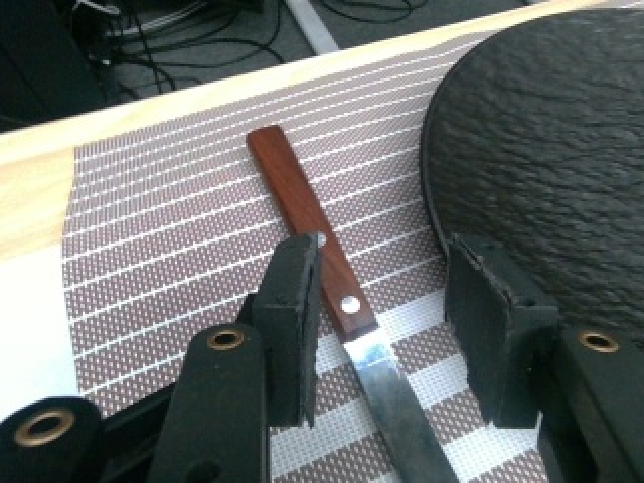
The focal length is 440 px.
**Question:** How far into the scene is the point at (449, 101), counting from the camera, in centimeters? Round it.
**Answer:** The depth is 17 cm.

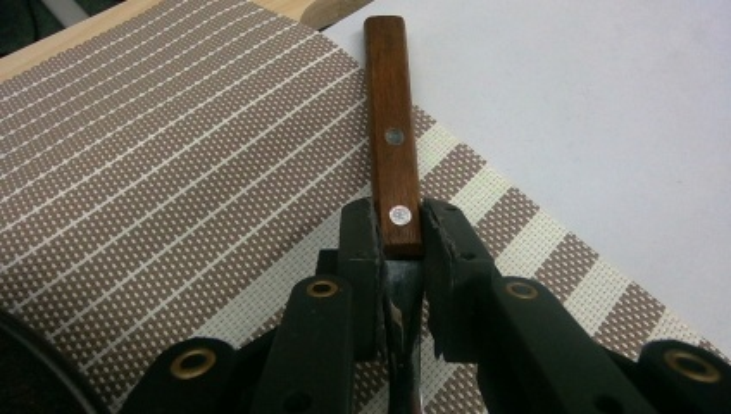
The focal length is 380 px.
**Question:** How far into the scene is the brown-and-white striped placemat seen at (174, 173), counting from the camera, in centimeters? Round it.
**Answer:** The depth is 12 cm.

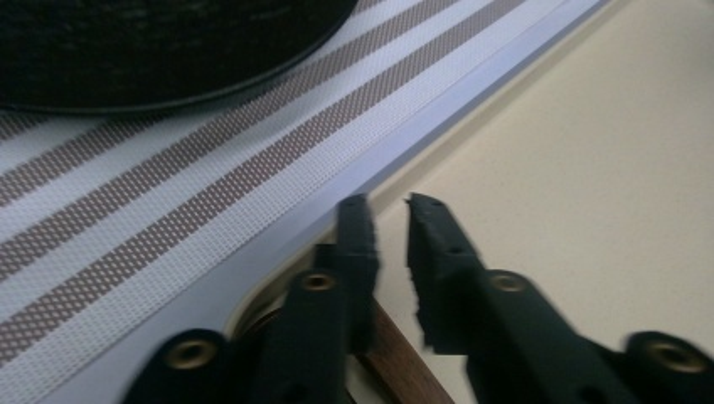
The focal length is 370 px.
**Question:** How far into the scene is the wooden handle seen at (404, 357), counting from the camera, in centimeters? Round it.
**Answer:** The depth is 9 cm.

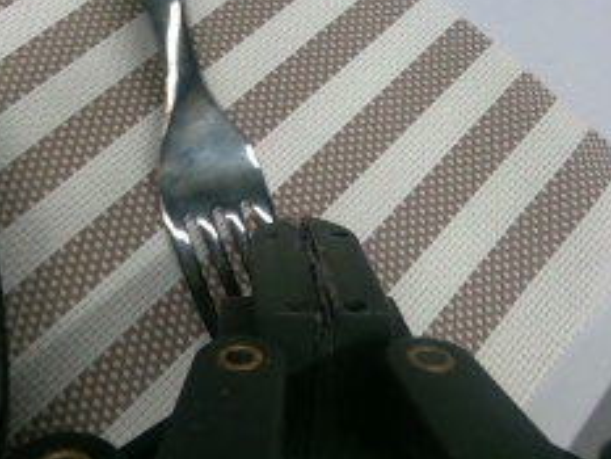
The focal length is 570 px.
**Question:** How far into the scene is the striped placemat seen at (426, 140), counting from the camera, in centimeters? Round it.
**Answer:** The depth is 15 cm.

